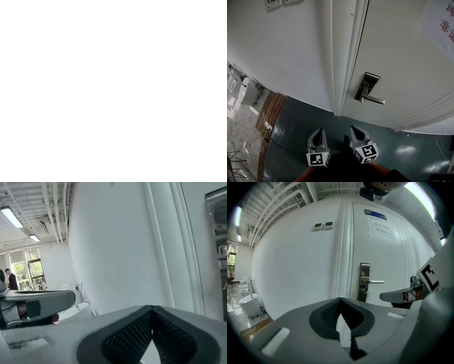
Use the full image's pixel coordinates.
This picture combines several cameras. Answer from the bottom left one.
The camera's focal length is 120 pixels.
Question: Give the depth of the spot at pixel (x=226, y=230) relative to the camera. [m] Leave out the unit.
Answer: 0.15

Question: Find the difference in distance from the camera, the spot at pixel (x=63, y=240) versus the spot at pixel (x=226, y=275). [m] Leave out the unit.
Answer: 4.83

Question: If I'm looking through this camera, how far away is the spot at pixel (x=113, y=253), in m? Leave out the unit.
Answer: 0.74

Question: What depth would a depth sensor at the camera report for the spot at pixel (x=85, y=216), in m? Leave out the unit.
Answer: 1.23

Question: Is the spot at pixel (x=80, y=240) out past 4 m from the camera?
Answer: No

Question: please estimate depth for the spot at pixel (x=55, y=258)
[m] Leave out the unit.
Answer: 5.15

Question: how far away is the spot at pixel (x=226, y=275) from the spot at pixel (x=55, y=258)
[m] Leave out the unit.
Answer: 5.70

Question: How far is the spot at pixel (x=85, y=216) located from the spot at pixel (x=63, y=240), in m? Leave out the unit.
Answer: 4.25

